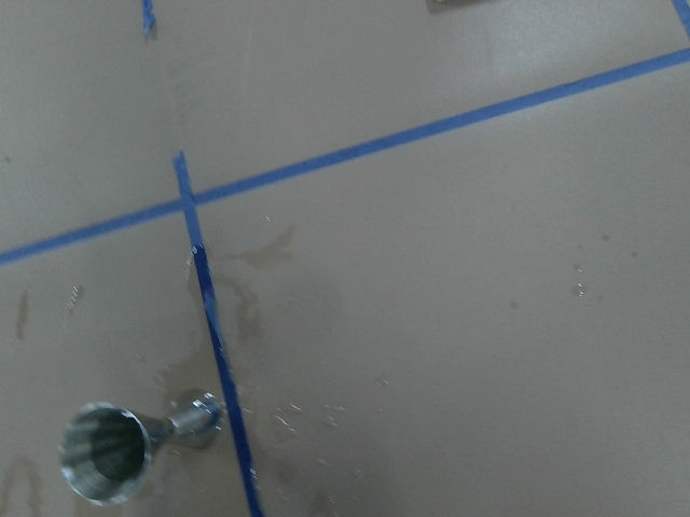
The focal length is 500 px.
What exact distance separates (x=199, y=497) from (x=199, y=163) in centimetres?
25.5

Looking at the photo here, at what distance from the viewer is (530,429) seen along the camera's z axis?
0.344m

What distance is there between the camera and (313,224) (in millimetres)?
384

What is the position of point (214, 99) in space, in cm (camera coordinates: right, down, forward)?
(-10.7, -13.2, 41.0)

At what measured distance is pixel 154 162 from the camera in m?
0.409

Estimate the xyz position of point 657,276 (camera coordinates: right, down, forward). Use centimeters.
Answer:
(21.6, 1.0, 34.6)

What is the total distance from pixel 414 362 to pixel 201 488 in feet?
0.596

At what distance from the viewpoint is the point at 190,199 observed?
0.400 meters

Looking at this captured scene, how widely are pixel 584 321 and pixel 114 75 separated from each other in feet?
1.380

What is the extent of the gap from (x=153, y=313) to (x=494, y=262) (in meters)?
0.262

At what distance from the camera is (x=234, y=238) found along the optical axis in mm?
391

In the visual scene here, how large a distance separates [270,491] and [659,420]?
0.892 feet

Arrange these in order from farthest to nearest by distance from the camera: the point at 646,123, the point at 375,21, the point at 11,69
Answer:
the point at 11,69
the point at 375,21
the point at 646,123

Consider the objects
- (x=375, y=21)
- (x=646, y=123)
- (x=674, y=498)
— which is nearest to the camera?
(x=674, y=498)

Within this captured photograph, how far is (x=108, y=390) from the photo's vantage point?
1.269ft

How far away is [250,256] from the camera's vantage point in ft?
1.269

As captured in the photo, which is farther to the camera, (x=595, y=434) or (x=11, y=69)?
(x=11, y=69)

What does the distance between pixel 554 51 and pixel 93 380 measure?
0.435 m

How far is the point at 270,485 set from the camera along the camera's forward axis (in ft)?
1.184

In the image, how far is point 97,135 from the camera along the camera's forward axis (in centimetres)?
41.9

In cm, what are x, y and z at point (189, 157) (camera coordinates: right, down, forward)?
(-12.6, -8.4, 40.5)

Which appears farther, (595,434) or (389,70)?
(389,70)
